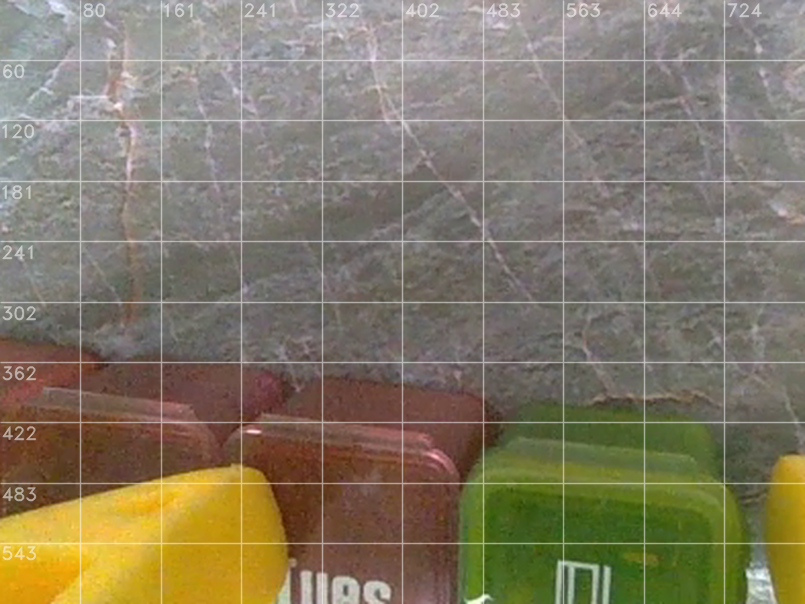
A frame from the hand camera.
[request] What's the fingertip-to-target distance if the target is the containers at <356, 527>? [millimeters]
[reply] 18 mm
